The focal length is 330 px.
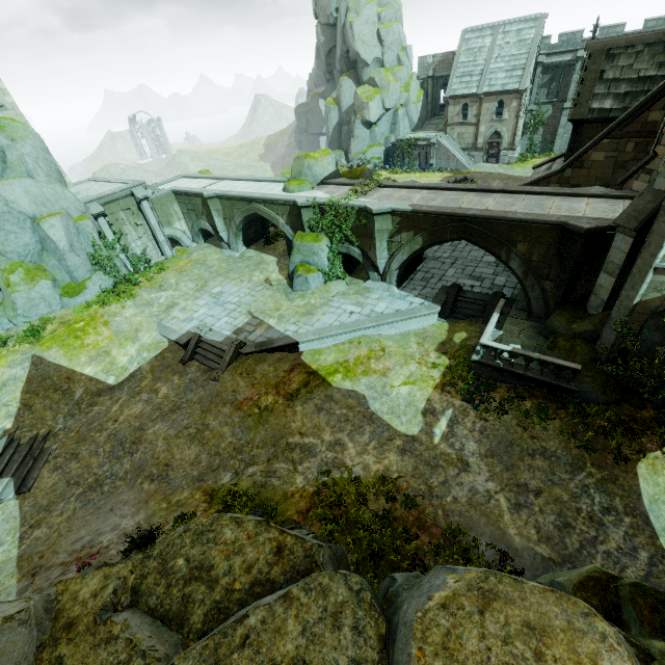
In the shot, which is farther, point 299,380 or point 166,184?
point 166,184

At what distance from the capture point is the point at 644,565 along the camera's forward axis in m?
9.62

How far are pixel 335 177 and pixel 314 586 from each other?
78.6ft

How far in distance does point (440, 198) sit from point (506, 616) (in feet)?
60.0

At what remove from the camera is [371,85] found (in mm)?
43500

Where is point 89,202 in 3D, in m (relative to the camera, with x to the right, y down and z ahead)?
(-16.85, -9.06, 23.09)

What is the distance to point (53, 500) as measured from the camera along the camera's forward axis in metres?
13.6

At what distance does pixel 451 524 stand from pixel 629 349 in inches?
353

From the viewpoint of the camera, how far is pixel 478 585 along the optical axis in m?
3.36

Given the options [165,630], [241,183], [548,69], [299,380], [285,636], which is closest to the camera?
[285,636]

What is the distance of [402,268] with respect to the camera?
19.4m

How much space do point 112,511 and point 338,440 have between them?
9175 millimetres

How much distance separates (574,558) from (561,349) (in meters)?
7.37

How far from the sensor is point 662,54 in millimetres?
15609

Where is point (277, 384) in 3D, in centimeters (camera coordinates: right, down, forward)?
(-273, 263, 1666)

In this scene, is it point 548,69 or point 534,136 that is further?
point 534,136

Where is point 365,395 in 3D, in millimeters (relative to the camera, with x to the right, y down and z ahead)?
(1562, 3000, 15867)

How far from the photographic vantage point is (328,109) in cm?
4862

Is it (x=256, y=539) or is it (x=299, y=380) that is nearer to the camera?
(x=256, y=539)

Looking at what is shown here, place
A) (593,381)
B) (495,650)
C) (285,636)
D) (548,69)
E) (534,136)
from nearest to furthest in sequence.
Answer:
(495,650) → (285,636) → (593,381) → (548,69) → (534,136)

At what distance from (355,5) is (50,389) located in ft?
173

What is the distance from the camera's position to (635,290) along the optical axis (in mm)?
11359

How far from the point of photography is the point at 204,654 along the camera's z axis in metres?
3.78
